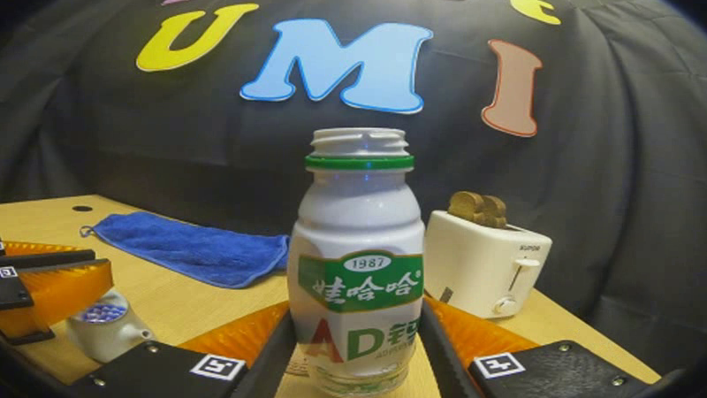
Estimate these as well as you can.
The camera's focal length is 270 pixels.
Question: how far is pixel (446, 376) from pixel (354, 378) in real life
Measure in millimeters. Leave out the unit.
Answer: 53

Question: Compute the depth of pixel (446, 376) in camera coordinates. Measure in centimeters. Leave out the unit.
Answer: 7.5

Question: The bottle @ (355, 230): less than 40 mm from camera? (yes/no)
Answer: No

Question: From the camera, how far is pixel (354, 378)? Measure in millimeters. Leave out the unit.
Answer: 105

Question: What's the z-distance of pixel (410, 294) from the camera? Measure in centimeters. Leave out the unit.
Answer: 10.2

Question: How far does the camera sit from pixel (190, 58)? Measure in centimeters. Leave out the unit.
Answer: 44.8

